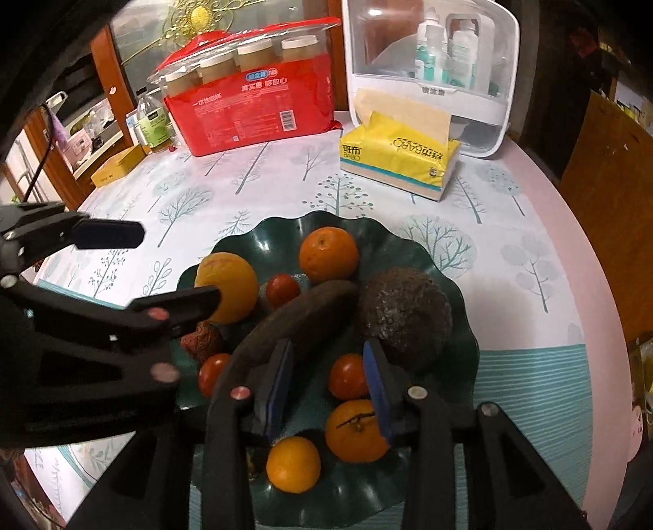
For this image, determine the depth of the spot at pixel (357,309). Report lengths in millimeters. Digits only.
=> 146
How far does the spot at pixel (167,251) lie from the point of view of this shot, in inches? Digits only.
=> 9.9
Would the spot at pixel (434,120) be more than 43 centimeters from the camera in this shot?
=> Nope.
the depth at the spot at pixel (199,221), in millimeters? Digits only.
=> 275
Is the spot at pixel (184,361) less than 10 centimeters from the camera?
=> Nope.
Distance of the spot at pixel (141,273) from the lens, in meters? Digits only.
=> 0.238
